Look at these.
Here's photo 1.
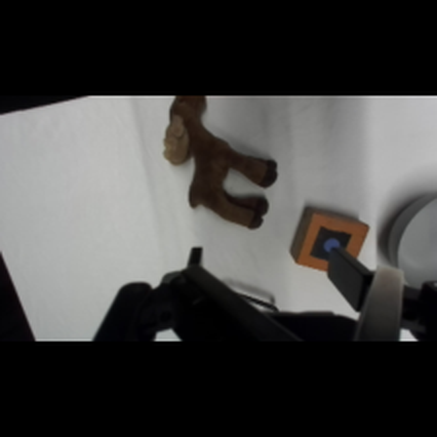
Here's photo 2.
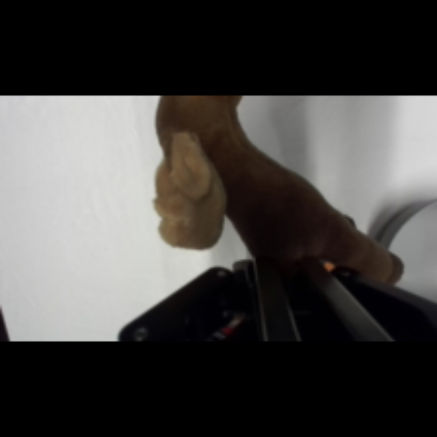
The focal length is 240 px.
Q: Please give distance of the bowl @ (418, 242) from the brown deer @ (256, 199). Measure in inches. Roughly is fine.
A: around 14in
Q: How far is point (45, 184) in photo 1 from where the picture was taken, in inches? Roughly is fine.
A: around 16in
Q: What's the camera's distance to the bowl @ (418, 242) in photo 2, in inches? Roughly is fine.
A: around 14in
